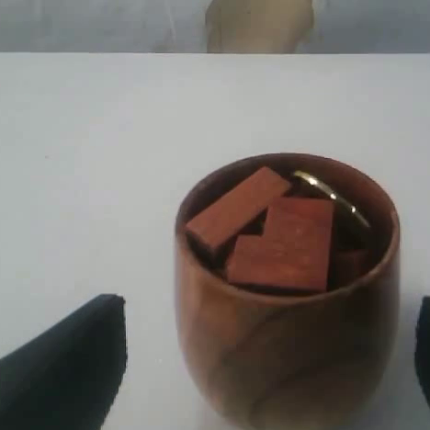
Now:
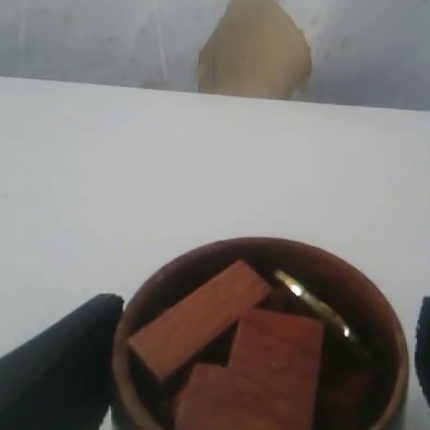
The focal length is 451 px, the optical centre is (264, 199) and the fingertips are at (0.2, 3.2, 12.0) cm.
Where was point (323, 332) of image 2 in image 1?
[333, 209]
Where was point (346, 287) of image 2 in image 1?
[351, 183]
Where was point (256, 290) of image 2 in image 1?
[279, 185]
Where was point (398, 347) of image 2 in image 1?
[392, 219]
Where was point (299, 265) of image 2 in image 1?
[315, 167]
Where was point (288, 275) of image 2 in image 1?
[304, 172]
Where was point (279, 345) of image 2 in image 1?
[299, 220]
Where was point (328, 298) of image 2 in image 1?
[336, 188]
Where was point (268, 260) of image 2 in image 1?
[287, 167]
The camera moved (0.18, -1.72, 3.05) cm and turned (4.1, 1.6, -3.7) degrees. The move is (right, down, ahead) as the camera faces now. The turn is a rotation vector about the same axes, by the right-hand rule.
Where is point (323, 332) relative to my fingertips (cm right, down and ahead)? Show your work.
In image 1: (333, 209)
Lens distortion: small
With the camera's turn undone = (333, 209) rotated by (-4.1, -1.6, 3.7) degrees = (319, 245)
Disparity in y = 245 - 332 = -87 px
Pixels from centre = 245 - 199 = 46 px
Depth = (focal length × move down - pixels from centre × move ahead) / disparity = (451 × (-1.72) - 46 × 3.05) / (-87) = (-775.72 - 140.3) / (-87) = -916.02 / (-87) = 10.5 cm
Right of the camera = (x - centre x) × depth / focal length = (323 - 264) × 10.5 / 451 = 1.4 cm
Down from the camera = (y - centre y) × depth / focal length = (332 - 199) × 10.5 / 451 = 3.1 cm
From the fingertips = (right, down, depth) - fingertips = (1.4, 3.1, 10.5) - (0.2, 3.2, 12.0) = (1.2, -0.1, -1.5) cm
Is that point where the fingertips would close? yes
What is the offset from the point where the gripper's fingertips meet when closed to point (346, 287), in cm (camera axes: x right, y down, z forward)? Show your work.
In image 1: (351, 183)
Lens distortion: small
With the camera's turn undone = (351, 183) rotated by (-4.1, -1.6, 3.7) degrees = (338, 220)
Disparity in y = 220 - 287 = -67 px
Pixels from centre = 220 - 199 = 21 px
Depth = (focal length × move down - pixels from centre × move ahead) / disparity = (451 × (-1.72) - 21 × 3.05) / (-67) = (-775.72 - 64.05) / (-67) = -839.77 / (-67) = 12.5 cm
Right of the camera = (x - centre x) × depth / focal length = (346 - 264) × 12.5 / 451 = 2.3 cm
Down from the camera = (y - centre y) × depth / focal length = (287 - 199) × 12.5 / 451 = 2.4 cm
From the fingertips = (right, down, depth) - fingertips = (2.3, 2.4, 12.5) - (0.2, 3.2, 12.0) = (2.1, -0.8, 0.5) cm
Is that point where the fingertips would close? maybe
